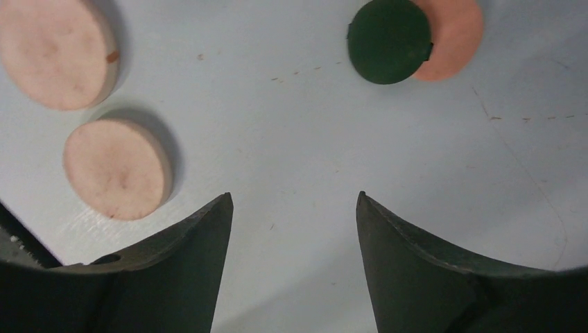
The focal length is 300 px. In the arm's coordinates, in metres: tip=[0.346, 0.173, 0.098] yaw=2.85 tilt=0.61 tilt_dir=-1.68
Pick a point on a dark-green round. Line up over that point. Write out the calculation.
Dark-green round: at (388, 36)
Spot straight below the gripper: (307, 156)
Gap right in the image ~ 0.050 m
Gap up in the image ~ 0.083 m
Image right, in the arm's axes = (cos(yaw), sin(yaw)) = (cos(2.85), sin(2.85)) = (-0.958, 0.287)
Image up, in the arm's axes = (-sin(yaw), cos(yaw)) = (-0.287, -0.958)
Move = gap right * image right + gap up * image up = 0.050 * (-0.958, 0.287) + 0.083 * (-0.287, -0.958) = (-0.072, -0.065) m
New position = tip + move = (0.346, 0.173) + (-0.072, -0.065) = (0.274, 0.108) m
Length of the move = sqrt((-0.072)**2 + (-0.065)**2) = 0.097 m
Lined up already (within 0.02 m)? 0.097 >= 0.02, so no
